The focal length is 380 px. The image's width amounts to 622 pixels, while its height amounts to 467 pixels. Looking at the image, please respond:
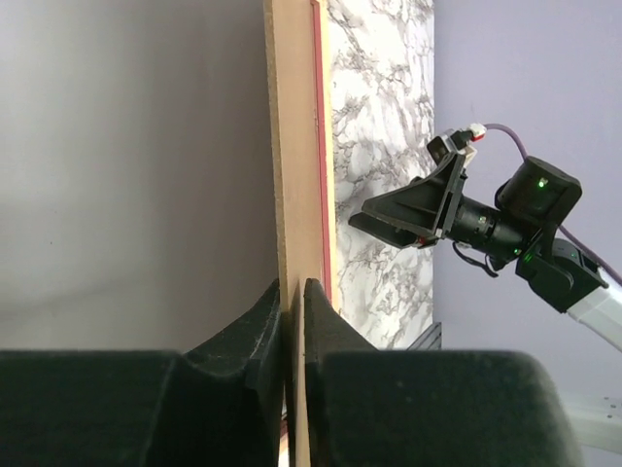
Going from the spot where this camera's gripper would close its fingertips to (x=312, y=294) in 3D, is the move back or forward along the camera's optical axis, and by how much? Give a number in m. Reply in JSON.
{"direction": "back", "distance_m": 0.027}

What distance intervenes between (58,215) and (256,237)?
0.16 m

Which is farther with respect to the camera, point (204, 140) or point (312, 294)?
point (204, 140)

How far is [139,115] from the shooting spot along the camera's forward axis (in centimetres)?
23.8

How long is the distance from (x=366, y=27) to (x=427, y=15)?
0.34 meters

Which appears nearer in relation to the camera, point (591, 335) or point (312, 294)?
point (312, 294)

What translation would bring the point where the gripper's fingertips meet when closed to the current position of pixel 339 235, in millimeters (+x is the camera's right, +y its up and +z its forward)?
(38, 22, 327)

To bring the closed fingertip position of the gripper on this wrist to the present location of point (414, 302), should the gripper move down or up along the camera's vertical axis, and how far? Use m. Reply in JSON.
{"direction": "down", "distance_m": 0.108}

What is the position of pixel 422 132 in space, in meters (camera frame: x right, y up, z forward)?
(0.218, 0.213, 0.767)

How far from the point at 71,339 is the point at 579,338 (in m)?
0.87

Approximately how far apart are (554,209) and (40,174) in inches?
18.64

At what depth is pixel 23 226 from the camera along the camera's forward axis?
187 mm

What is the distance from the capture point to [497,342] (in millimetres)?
841

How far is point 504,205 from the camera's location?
45.3 centimetres

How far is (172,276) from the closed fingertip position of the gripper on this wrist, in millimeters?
147

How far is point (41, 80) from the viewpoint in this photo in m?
0.19

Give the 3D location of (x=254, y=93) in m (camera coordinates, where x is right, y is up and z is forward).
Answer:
(-0.052, 0.125, 0.330)

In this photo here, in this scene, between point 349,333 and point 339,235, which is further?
point 339,235

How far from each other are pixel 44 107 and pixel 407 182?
0.59 metres

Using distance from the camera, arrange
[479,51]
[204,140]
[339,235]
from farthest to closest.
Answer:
1. [479,51]
2. [339,235]
3. [204,140]

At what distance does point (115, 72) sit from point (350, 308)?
14.97 inches

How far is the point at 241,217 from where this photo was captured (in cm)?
32.2

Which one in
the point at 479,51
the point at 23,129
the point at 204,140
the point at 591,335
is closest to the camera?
the point at 23,129

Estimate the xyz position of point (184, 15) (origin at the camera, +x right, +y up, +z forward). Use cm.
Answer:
(-9.1, 15.6, 26.4)

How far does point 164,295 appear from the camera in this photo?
0.26 meters

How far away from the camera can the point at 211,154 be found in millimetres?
290

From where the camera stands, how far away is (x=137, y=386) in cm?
3.2
